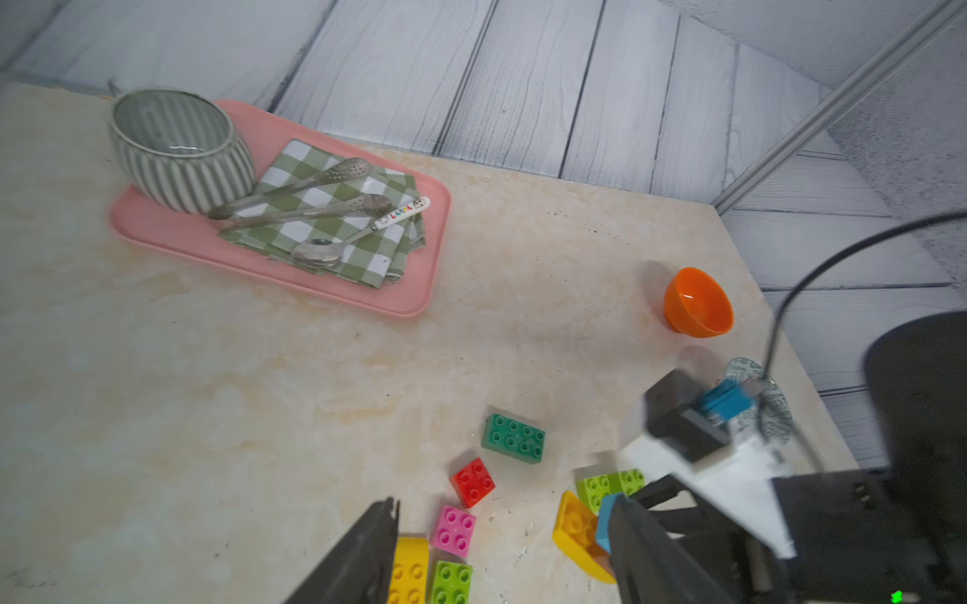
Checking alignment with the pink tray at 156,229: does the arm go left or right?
Left.
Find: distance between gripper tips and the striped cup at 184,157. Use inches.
14.8 in.
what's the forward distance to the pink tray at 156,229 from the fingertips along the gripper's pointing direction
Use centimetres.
26.1 cm.
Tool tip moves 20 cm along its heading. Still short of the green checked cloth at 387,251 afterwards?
Yes.
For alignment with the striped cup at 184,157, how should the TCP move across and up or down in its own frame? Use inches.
Left: 10.5 in, then up: 2.9 in.
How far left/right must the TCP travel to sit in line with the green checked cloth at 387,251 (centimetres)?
Left: 12.4 cm.
